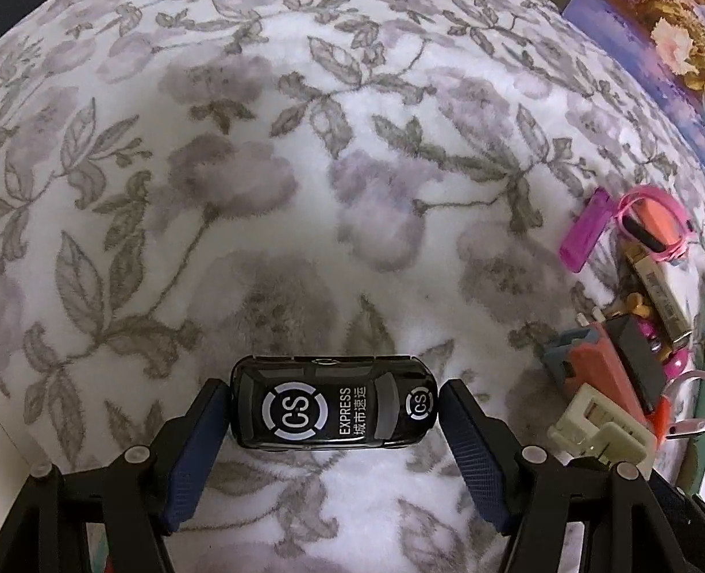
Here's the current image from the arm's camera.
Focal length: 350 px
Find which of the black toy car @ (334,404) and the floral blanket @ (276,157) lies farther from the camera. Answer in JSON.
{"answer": "floral blanket"}
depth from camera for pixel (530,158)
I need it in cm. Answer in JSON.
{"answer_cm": 20.2}
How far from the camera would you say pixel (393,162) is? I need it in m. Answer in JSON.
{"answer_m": 0.178}
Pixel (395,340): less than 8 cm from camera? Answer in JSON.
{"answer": false}
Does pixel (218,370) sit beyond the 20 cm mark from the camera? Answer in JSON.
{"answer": false}
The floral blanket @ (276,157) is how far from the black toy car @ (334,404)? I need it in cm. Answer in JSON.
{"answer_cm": 12.4}
